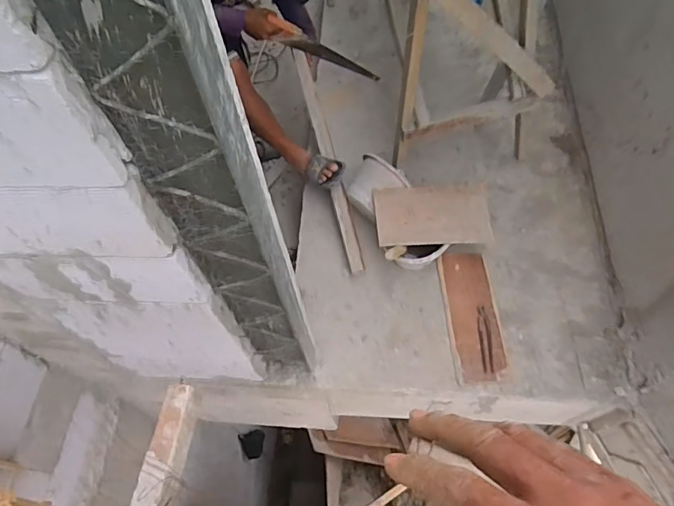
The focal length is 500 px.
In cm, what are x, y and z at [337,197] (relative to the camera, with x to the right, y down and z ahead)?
(0.1, -18.9, 171.1)

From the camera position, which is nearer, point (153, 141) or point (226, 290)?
point (153, 141)

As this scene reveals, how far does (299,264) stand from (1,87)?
4.086 feet

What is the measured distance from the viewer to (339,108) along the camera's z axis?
193.7 centimetres

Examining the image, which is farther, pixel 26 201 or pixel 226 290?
pixel 226 290

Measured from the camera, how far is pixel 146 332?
121.5 centimetres

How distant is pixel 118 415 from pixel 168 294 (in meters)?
1.025

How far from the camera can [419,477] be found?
24.5cm

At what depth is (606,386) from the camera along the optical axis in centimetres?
146.3

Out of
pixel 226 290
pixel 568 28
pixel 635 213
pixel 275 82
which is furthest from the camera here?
pixel 275 82

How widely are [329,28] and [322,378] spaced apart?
1564 mm

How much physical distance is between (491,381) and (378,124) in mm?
979

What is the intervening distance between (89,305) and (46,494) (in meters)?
0.778

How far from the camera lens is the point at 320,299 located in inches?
65.42

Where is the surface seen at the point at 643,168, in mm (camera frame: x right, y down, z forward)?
(850, -236, 1385)

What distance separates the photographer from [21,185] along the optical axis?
28.46 inches

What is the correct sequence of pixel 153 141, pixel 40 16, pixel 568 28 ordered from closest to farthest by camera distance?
pixel 40 16, pixel 153 141, pixel 568 28

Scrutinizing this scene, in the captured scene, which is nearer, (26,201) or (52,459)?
(26,201)

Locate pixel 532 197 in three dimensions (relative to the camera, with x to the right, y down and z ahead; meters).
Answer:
(0.722, -0.203, 1.841)

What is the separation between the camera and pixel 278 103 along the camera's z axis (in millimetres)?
2485

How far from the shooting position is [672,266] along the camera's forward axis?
1.240 meters

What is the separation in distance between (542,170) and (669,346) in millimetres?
826

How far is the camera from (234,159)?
0.710 m
